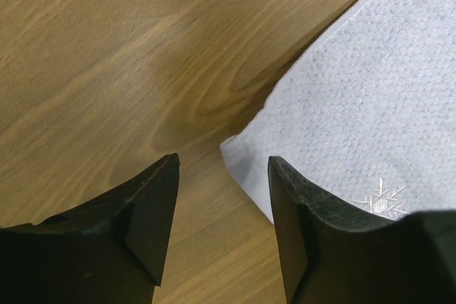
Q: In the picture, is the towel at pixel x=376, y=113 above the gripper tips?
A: yes
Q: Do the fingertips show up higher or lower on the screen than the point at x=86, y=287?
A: higher
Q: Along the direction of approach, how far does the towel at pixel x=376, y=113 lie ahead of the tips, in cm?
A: 4.4 centimeters
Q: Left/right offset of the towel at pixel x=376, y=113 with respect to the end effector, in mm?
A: right: 94 millimeters
